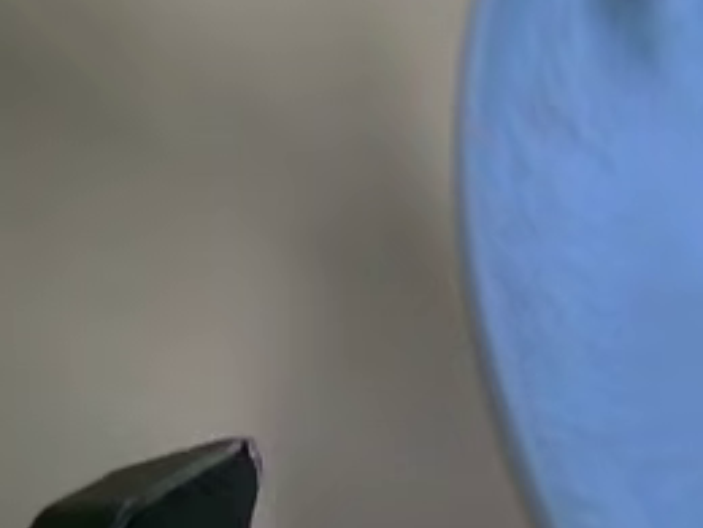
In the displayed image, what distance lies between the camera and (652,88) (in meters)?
0.15

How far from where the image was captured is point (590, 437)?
129 millimetres

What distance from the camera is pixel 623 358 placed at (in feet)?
0.43

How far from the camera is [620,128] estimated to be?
0.491ft

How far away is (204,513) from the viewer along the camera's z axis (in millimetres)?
89

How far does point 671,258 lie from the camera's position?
0.14m

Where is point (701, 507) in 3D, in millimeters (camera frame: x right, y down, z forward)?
(42, 29, 122)

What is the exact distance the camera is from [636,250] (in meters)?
0.14

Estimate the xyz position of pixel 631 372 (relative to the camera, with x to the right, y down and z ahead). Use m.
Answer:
(0.035, 0.013, 0.130)

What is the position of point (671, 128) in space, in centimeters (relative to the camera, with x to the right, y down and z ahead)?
(4.6, -2.0, 15.3)

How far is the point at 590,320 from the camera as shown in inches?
5.27

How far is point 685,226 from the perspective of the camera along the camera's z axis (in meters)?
0.15
